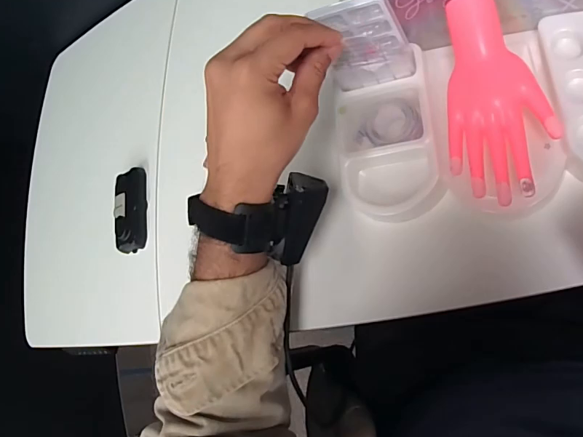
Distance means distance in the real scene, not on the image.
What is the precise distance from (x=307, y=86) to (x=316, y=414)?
1.173 feet

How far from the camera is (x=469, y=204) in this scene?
367 millimetres

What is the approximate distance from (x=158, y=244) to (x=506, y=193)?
0.419 meters

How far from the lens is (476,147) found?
0.316 meters

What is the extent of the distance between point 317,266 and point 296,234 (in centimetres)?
8.1

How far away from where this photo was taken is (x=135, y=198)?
0.573 metres

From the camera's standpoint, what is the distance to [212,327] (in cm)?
32.3

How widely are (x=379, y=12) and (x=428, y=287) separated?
0.786ft

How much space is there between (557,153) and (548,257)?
8.8 cm

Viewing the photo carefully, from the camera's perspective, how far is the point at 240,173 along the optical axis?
0.302 m

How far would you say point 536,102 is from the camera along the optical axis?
11.57 inches

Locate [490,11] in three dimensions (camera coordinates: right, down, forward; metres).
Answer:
(0.153, -0.171, 0.308)

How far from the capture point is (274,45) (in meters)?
0.276

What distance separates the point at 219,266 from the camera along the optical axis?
1.052 ft

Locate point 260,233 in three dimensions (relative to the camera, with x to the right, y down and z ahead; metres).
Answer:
(-0.023, 0.010, 0.323)

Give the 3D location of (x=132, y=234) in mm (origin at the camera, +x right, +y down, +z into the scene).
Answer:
(-211, 20, 562)

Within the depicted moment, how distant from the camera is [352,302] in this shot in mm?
407
